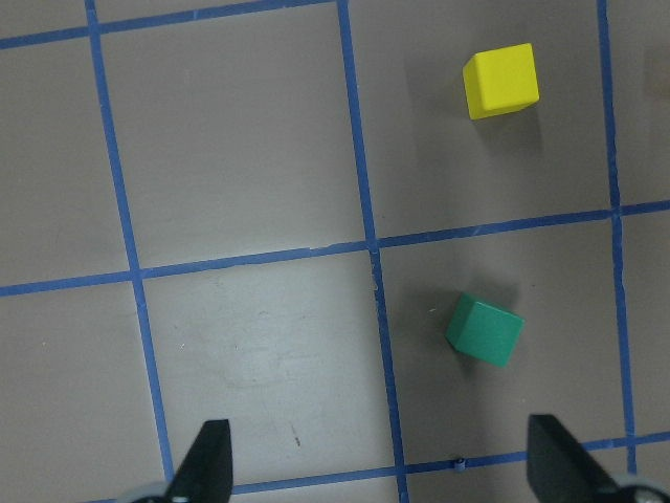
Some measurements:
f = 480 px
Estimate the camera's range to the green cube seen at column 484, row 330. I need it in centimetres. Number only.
44.9
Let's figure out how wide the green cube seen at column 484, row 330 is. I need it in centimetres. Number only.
6.3
